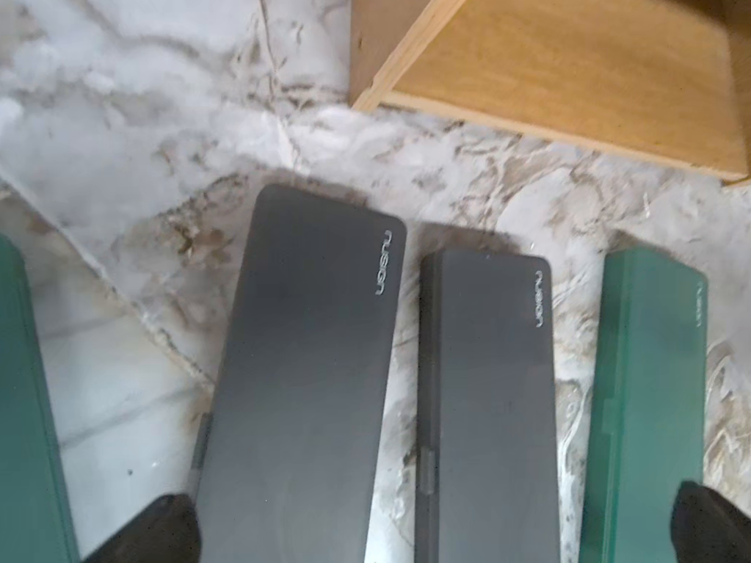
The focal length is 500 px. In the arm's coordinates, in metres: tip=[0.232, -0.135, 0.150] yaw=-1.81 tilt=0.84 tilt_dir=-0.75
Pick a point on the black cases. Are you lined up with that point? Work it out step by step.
Black cases: at (296, 388)
Spot straight below the gripper: (292, 440)
Error right in the picture ≈ 0.001 m
Error up in the picture ≈ 0.019 m
Picture right, in the arm's axes = (cos(yaw), sin(yaw)) = (cos(-1.81), sin(-1.81)) = (-0.237, -0.972)
Picture up, in the arm's axes = (-sin(yaw), cos(yaw)) = (0.972, -0.237)
Move = error right × picture right + error up × picture up = 0.001 × (-0.237, -0.972) + 0.019 × (0.972, -0.237) = (0.018, -0.005) m
New position = tip + move = (0.232, -0.135) + (0.018, -0.005) = (0.250, -0.140) m
Length of the move = √(0.018² + (-0.005)²) = 0.019 m
Lined up (within 0.02 m)? 0.019 < 0.02, so yes
